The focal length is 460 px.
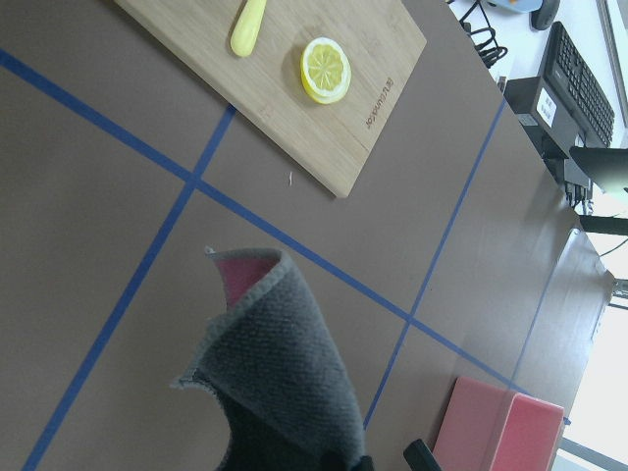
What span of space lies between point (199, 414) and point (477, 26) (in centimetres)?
74.6

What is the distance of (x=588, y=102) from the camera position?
1.14 meters

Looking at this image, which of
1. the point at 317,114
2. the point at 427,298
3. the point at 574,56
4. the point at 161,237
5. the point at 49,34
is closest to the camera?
the point at 49,34

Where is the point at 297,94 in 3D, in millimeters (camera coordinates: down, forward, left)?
(-146, 463, 17)

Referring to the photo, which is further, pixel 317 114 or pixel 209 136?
pixel 317 114

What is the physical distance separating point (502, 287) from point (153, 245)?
65.5cm

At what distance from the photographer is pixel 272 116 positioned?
44.7 cm

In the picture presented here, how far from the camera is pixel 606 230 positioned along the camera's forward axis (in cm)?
102.8

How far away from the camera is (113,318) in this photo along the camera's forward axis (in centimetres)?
39.2

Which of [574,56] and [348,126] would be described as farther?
[574,56]

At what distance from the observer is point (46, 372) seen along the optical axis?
14.33 inches

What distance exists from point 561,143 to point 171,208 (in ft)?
2.95

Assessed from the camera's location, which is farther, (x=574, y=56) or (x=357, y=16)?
(x=574, y=56)

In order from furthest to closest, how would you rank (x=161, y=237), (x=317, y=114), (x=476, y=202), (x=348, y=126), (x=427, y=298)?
(x=476, y=202) → (x=427, y=298) → (x=348, y=126) → (x=317, y=114) → (x=161, y=237)

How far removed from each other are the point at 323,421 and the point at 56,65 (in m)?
0.33

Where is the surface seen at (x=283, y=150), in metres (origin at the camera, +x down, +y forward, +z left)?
(-0.092, 0.481, 0.033)

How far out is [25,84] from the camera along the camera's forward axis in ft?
1.08

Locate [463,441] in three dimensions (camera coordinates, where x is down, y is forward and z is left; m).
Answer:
(0.321, 0.722, -0.236)

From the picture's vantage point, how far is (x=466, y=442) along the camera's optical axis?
0.72 m

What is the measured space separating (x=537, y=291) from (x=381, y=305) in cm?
47.8

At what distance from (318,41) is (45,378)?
0.38 metres

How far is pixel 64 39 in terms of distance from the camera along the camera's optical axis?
33.9 cm

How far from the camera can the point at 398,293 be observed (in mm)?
639
